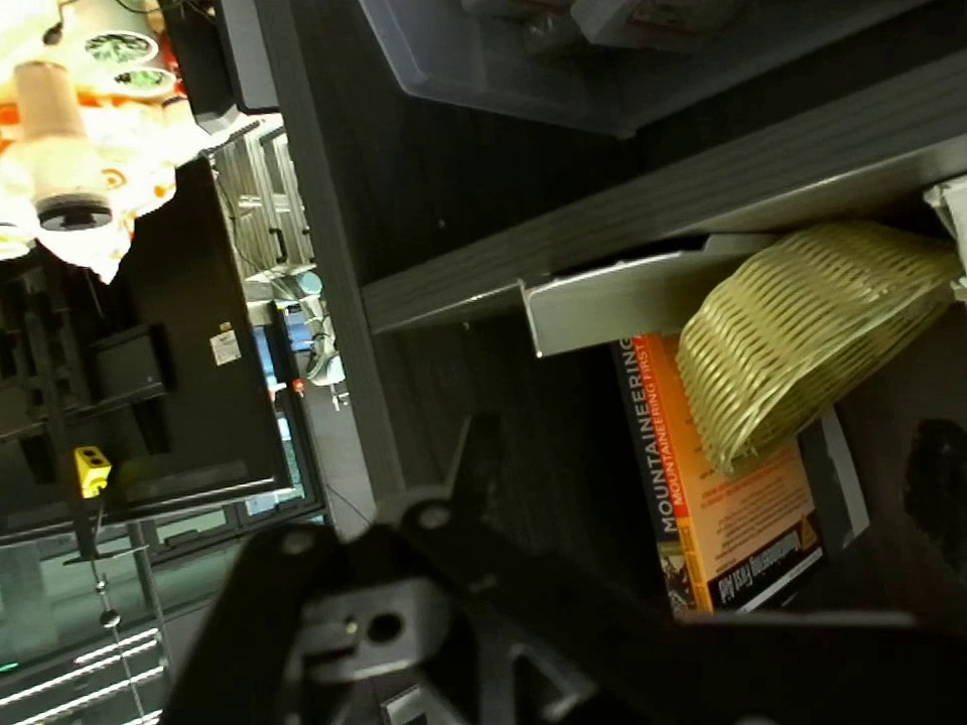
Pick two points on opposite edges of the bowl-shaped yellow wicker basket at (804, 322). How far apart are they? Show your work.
Physical span ≈ 13.9 cm
Opposite edges: (692, 411), (913, 233)
Span in pixels = sqrt((913 - 692)^2 + (411 - 233)^2) = 284 px
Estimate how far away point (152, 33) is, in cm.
89.1
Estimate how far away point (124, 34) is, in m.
0.848
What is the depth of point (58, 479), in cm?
220.0
